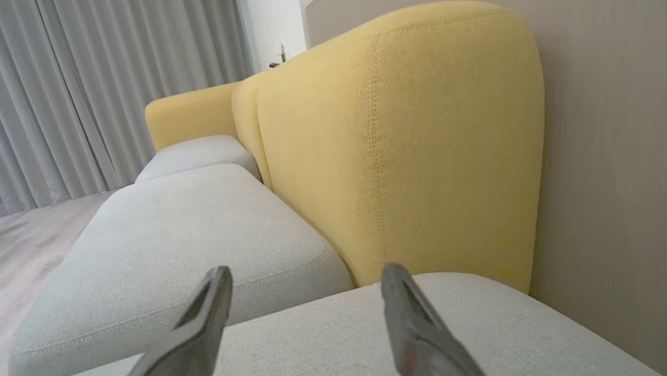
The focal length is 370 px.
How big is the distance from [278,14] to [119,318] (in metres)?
1.94

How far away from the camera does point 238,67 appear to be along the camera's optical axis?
3460 millimetres

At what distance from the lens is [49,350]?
0.47 meters

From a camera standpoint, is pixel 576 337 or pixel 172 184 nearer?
pixel 576 337

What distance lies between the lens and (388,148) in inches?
21.04

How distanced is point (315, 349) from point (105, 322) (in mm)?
368

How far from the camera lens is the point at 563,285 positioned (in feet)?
2.07

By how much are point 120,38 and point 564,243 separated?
3554mm

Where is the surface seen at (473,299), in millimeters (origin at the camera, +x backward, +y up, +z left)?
(-400, -121, -151)

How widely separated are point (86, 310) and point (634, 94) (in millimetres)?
810

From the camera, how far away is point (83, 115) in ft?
10.23

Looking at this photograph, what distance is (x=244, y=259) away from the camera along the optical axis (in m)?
0.61

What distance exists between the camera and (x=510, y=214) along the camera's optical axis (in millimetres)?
604

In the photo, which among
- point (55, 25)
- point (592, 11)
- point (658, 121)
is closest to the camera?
point (658, 121)

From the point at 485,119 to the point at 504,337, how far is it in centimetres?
31.9

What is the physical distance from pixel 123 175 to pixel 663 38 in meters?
3.65

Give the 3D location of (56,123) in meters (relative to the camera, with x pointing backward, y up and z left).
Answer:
(-3.058, 0.558, 2.360)

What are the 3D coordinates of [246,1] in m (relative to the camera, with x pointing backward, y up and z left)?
(-2.949, 1.382, 0.658)

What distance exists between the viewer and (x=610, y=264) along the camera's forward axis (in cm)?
55.5

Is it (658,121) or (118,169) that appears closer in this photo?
(658,121)

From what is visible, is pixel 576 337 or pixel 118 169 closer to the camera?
pixel 576 337

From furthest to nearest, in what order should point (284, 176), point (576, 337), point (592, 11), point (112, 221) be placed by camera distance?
point (284, 176) → point (112, 221) → point (592, 11) → point (576, 337)

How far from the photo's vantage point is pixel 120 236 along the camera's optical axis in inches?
30.42
